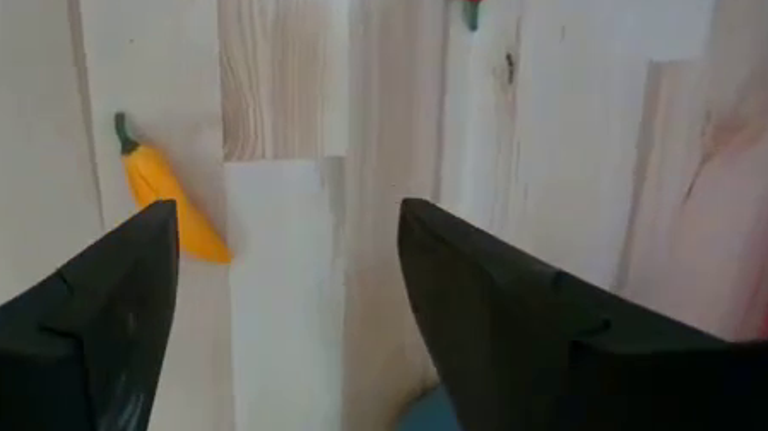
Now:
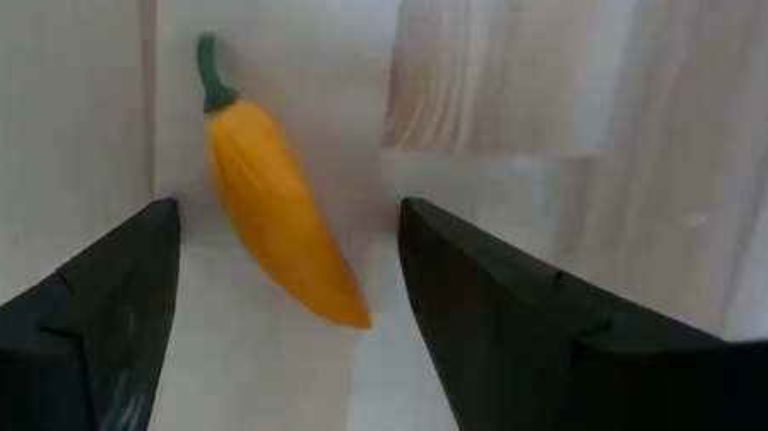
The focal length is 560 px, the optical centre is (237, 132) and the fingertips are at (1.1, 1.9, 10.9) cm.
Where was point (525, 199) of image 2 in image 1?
[309, 183]
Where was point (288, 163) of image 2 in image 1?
[168, 178]
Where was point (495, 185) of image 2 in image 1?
[289, 179]
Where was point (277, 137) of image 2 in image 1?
[162, 164]
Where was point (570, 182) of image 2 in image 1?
[332, 172]
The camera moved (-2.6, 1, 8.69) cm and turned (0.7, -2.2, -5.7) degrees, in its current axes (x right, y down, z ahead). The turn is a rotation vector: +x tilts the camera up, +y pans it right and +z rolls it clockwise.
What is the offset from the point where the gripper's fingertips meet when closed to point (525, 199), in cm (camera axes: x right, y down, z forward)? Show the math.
In image 1: (309, 183)
Lens distortion: small
Corrected for the turn = (309, 183) rotated by (-0.7, 2.2, 5.7) degrees = (325, 198)
Shift in x = 325 - 525 = -200 px
Pixels from centre = 325 - 237 = 88 px
Depth = (focal length * move right - pixels from centre * move ahead) / shift = (560 * (-2.6) - 88 * 8.69) / (-200) = (-1456 - 764.72) / (-200) = -2220.72 / (-200) = 11.1 cm
Right of the camera = (x - centre x) * depth / focal length = (525 - 237) * 11.1 / 560 = 5.7 cm
Down from the camera = (y - centre y) * depth / focal length = (199 - 132) * 11.1 / 560 = 1.3 cm
Offset = (right, down, depth) - fingertips = (5.7, 1.3, 11.1) - (1.1, 1.9, 10.9) = (4.6, -0.6, 0.2) cm
Would the fingertips close on that exact spot? maybe
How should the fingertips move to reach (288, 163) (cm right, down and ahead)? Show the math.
In image 1: (168, 178)
Lens distortion: small
Corrected for the turn = (168, 178) rotated by (-0.7, 2.2, 5.7) degrees = (185, 179)
Shift in x = 185 - 288 = -103 px
Pixels from centre = 185 - 237 = -52 px
Depth = (focal length * move right - pixels from centre * move ahead) / shift = (560 * (-2.6) - (-52) * 8.69) / (-103) = (-1456 - (-451.88)) / (-103) = -1004.12 / (-103) = 9.7 cm
Right of the camera = (x - centre x) * depth / focal length = (288 - 237) * 9.7 / 560 = 0.9 cm
Down from the camera = (y - centre y) * depth / focal length = (163 - 132) * 9.7 / 560 = 0.5 cm
Offset = (right, down, depth) - fingertips = (0.9, 0.5, 9.7) - (1.1, 1.9, 10.9) = (-0.2, -1.4, -1.2) cm
Would the fingertips close on that exact spot? maybe
